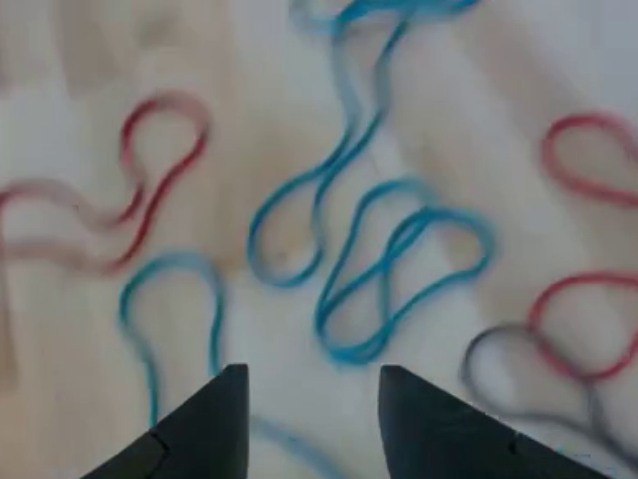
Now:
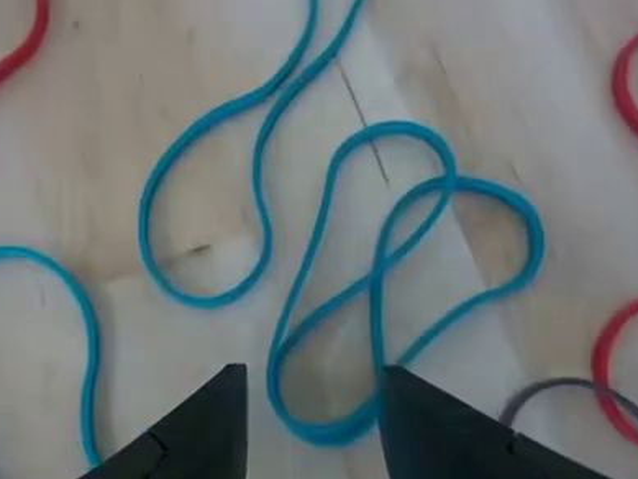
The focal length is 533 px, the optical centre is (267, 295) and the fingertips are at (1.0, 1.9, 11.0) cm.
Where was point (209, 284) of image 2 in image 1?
[283, 274]
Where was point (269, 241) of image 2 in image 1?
[321, 249]
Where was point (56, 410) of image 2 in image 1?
[196, 345]
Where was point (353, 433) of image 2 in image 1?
[369, 357]
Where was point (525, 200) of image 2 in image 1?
[481, 221]
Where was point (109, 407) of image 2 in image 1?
[225, 343]
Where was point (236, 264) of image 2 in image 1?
[299, 264]
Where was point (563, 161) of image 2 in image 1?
[509, 197]
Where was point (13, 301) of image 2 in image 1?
[178, 284]
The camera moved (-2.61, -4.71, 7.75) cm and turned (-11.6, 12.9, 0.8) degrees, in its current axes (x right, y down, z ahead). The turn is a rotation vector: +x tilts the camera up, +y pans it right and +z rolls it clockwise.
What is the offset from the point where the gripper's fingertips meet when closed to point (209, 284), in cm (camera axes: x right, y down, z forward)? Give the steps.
Match in image 1: (283, 274)
Lens distortion: small
Corrected for the turn = (283, 274) rotated by (11.6, -12.9, -0.8) degrees = (159, 162)
Parallax in y = 162 - 284 = -122 px
Pixels from centre = 162 - 295 = -133 px
Depth = (focal length * move down - pixels from centre * move ahead) / parallax = (533 * (-4.71) - (-133) * 7.75) / (-122) = (-2510.43 - (-1030.75)) / (-122) = -1479.68 / (-122) = 12.1 cm
Right of the camera = (x - centre x) * depth / focal length = (209 - 267) * 12.1 / 533 = -1.3 cm
Down from the camera = (y - centre y) * depth / focal length = (284 - 295) * 12.1 / 533 = -0.2 cm
From the fingertips = (right, down, depth) - fingertips = (-1.3, -0.2, 12.1) - (1.0, 1.9, 11.0) = (-2.3, -2.1, 1.1) cm
Is that point where the fingertips would close? no
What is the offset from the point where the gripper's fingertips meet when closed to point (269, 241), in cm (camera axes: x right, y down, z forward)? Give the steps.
Match in image 1: (321, 249)
Lens distortion: small
Corrected for the turn = (321, 249) rotated by (11.6, -12.9, -0.8) degrees = (198, 136)
Parallax in y = 136 - 241 = -105 px
Pixels from centre = 136 - 295 = -159 px
Depth = (focal length * move down - pixels from centre * move ahead) / parallax = (533 * (-4.71) - (-159) * 7.75) / (-105) = (-2510.43 - (-1232.25)) / (-105) = -1278.18 / (-105) = 12.2 cm
Right of the camera = (x - centre x) * depth / focal length = (269 - 267) * 12.2 / 533 = 0.0 cm
Down from the camera = (y - centre y) * depth / focal length = (241 - 295) * 12.2 / 533 = -1.2 cm
From the fingertips = (right, down, depth) - fingertips = (0.0, -1.2, 12.2) - (1.0, 1.9, 11.0) = (-1.0, -3.1, 1.2) cm
Is that point where the fingertips would close? no
